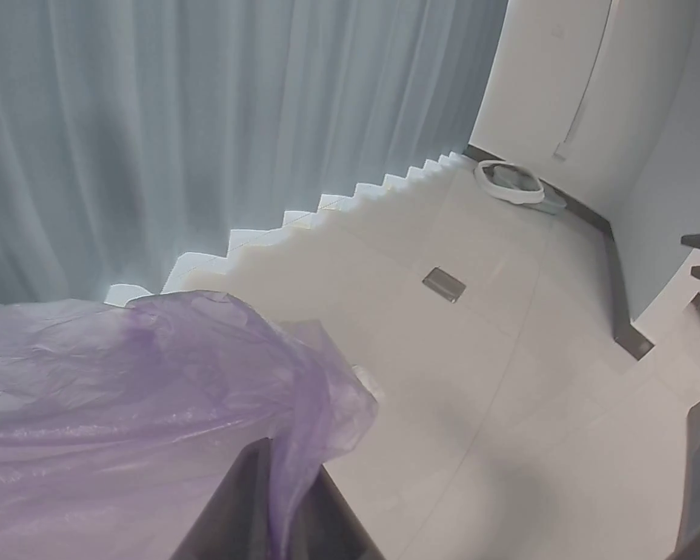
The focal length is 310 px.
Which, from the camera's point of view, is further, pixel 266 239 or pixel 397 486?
pixel 266 239

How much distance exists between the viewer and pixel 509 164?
1857 millimetres

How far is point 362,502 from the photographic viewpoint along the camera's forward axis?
1.598 ft

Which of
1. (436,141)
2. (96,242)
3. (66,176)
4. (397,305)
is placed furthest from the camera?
(436,141)

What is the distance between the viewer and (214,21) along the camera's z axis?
43.8 cm

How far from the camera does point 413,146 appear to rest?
1363 mm

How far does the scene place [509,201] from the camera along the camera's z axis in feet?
5.395

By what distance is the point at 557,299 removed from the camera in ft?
3.558

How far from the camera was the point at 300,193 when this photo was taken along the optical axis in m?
0.980

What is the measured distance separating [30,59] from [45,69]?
1.62 inches

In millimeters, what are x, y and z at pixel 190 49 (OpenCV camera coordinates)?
(-279, -451, 463)

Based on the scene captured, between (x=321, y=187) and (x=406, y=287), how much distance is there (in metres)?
0.428

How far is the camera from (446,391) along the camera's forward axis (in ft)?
2.309

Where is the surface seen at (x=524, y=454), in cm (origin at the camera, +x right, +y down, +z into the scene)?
(40.6, 37.7, 62.3)

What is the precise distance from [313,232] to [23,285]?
830mm

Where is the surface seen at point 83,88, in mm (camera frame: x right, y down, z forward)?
(-410, -323, 337)

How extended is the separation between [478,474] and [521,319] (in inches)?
21.06

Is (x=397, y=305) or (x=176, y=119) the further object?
(x=397, y=305)

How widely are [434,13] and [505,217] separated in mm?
942

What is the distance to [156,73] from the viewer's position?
44.5 centimetres

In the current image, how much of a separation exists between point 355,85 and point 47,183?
0.887 m

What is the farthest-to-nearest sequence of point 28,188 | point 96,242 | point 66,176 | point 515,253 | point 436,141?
1. point 436,141
2. point 515,253
3. point 96,242
4. point 66,176
5. point 28,188

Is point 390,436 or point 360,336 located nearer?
point 390,436
